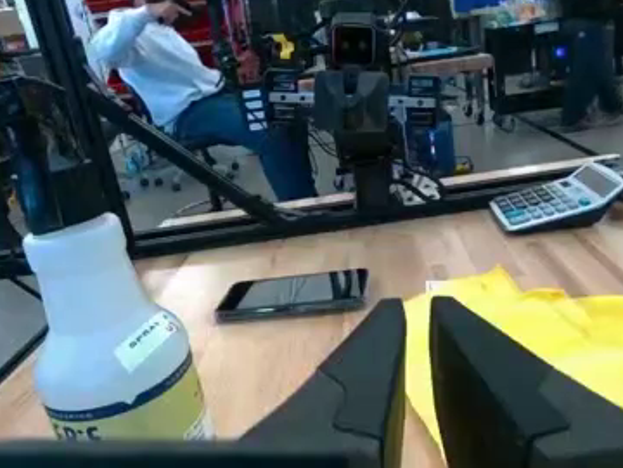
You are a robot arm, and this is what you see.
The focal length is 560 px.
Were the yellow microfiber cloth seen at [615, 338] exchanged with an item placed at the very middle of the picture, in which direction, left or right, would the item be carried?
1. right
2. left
1

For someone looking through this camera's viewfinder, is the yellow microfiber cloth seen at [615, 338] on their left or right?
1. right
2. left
1

